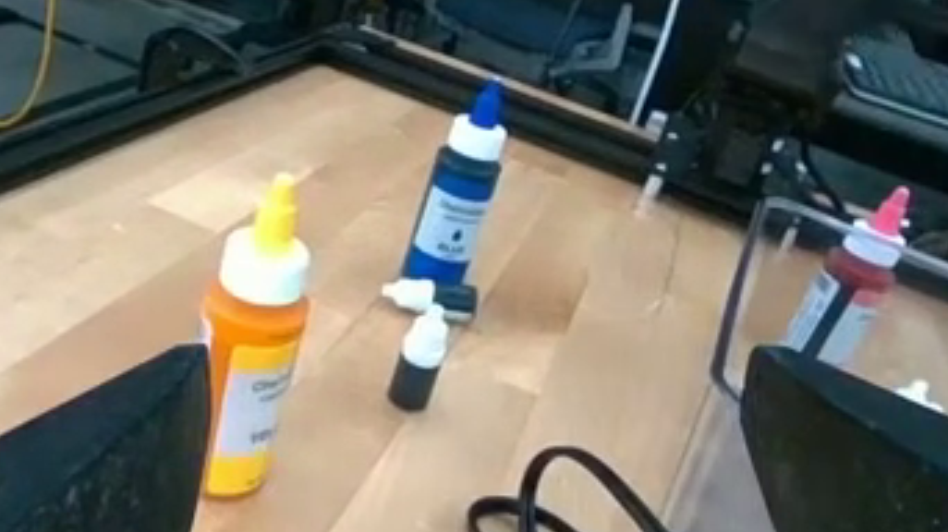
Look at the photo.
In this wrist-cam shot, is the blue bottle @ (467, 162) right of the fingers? Yes
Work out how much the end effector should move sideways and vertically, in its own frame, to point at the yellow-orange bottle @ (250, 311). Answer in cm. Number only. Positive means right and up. (-5.1, -6.9)
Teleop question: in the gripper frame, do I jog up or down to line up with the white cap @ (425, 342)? down
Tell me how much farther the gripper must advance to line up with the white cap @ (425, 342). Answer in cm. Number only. 25.9
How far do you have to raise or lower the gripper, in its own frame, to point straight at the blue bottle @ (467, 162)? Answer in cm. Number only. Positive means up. -6.6
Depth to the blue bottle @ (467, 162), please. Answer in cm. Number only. 44.8
